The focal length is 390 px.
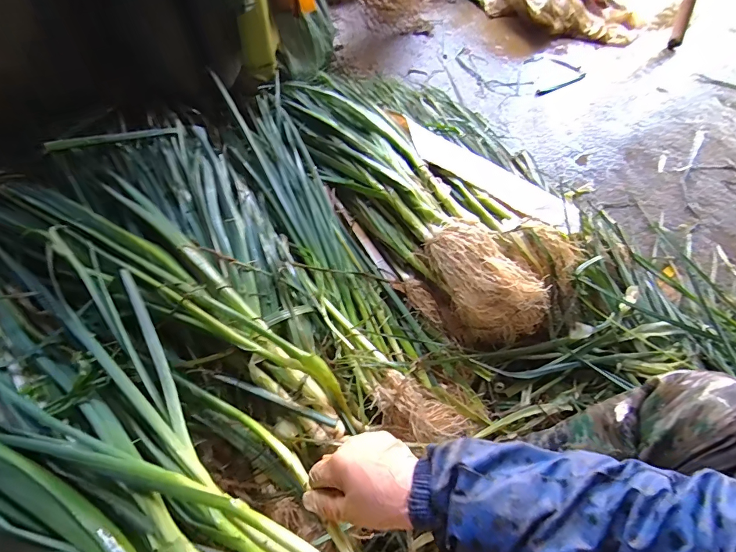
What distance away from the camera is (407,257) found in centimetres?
70.1

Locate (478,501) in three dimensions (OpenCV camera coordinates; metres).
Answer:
(0.081, 0.165, 0.287)

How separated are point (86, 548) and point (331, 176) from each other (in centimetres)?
65.3

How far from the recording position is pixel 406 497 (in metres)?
0.319

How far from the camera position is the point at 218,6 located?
861 mm

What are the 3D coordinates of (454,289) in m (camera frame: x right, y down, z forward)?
(0.141, 0.022, 0.638)

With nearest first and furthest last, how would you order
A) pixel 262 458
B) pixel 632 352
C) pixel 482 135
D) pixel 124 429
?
pixel 124 429 < pixel 262 458 < pixel 632 352 < pixel 482 135

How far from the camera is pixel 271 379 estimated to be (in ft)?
1.642

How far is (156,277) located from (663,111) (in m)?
1.712

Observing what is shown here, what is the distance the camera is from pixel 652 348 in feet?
2.476

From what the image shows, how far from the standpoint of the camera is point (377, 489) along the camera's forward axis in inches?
12.86

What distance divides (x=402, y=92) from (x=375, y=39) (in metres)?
0.499

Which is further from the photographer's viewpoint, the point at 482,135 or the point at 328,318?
the point at 482,135

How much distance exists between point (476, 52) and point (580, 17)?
0.509m

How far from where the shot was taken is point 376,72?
4.677ft

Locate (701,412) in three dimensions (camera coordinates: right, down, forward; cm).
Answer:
(33.9, 13.9, 39.9)

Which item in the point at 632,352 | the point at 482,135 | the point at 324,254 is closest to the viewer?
the point at 324,254

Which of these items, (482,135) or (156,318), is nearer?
(156,318)

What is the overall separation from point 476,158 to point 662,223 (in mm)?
592

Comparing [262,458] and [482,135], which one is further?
[482,135]

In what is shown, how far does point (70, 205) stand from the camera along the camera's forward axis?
1.925 feet

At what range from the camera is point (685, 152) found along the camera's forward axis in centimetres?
128.9

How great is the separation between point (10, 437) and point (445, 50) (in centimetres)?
175.1
